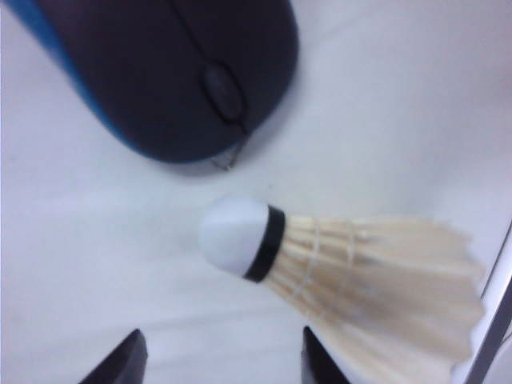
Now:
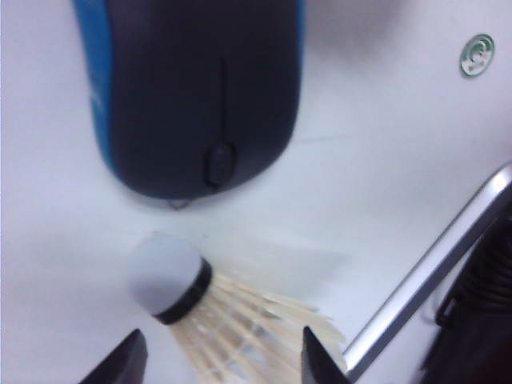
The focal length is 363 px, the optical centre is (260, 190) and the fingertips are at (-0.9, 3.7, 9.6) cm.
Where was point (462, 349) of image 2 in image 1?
out of view
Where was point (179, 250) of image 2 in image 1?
[241, 206]
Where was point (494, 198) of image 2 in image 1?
out of view
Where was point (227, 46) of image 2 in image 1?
out of view
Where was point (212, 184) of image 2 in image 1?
[231, 120]
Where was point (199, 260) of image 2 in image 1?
[267, 209]
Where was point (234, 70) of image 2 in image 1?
out of view
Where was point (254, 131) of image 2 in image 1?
[243, 39]
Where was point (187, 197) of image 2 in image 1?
[223, 149]
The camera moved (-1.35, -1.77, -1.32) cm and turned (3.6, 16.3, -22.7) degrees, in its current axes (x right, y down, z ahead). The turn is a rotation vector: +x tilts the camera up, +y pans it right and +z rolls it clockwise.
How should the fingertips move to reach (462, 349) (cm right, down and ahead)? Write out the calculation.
Match in image 1: out of view, so can't triangulate
Depth by eye ~ 25.4 cm
Right of the camera ~ 14.0 cm
Down from the camera ~ 11.0 cm
Offset = (right, down, depth) - fingertips = (14.0, 11.0, 25.4) - (-0.9, 3.7, 9.6) = (14.9, 7.3, 15.8) cm
Would the fingertips close on that exact spot? no
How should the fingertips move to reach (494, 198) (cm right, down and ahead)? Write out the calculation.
Match in image 1: out of view, so can't triangulate
Depth by eye ~ 20.6 cm
Right of the camera ~ 13.1 cm
Down from the camera ~ 0.5 cm
Offset = (right, down, depth) - fingertips = (13.1, 0.5, 20.6) - (-0.9, 3.7, 9.6) = (14.0, -3.2, 11.0) cm
Would the fingertips close on that exact spot? no
